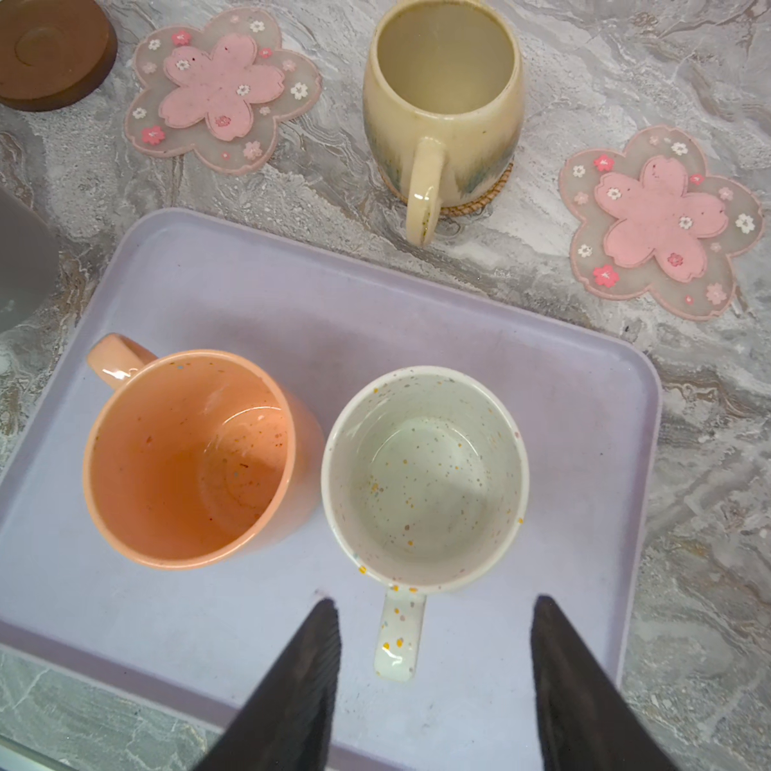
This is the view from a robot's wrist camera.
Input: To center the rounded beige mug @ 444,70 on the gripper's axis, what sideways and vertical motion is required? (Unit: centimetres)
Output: 0.6 centimetres to the right; 12.9 centimetres up
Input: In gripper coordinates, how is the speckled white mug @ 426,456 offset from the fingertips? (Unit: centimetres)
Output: 0.4 centimetres to the left; 7.6 centimetres down; 16.3 centimetres forward
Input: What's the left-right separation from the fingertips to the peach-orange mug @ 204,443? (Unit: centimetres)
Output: 14.0 centimetres to the left
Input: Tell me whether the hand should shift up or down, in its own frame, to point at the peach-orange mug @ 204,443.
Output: down
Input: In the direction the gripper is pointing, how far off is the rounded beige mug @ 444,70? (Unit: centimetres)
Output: approx. 27.5 centimetres
